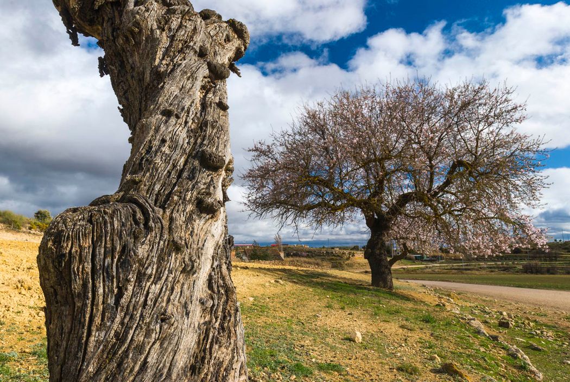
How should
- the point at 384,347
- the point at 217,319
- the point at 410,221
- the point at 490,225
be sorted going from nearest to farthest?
1. the point at 217,319
2. the point at 384,347
3. the point at 490,225
4. the point at 410,221

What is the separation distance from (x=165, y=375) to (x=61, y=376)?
2.29 feet

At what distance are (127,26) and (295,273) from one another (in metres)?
12.6

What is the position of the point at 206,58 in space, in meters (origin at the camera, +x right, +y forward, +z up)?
(-1.14, 4.81, 1.92)

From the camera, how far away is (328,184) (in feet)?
44.9

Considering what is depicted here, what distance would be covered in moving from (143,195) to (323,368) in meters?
3.89

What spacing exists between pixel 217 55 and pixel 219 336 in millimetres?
4030

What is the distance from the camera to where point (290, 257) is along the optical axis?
96.5 ft

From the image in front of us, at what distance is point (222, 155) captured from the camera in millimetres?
3709

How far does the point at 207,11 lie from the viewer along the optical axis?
6051 mm

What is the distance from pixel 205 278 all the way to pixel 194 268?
247mm

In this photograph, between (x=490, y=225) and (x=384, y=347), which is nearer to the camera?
(x=384, y=347)

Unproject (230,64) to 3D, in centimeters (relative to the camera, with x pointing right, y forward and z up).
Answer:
(-97, 589, 223)

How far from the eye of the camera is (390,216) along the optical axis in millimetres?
13500

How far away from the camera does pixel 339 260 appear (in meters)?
31.6

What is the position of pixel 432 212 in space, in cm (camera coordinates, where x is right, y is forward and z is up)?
(605, 1359, -89)

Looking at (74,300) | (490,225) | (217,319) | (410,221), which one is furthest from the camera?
(410,221)

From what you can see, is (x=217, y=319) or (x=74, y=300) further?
(x=217, y=319)

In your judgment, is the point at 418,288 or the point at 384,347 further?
the point at 418,288

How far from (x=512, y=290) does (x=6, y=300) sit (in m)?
21.6

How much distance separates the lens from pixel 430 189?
13.4 meters

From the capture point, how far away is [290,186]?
14.2 m

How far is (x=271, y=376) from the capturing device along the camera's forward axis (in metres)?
4.55
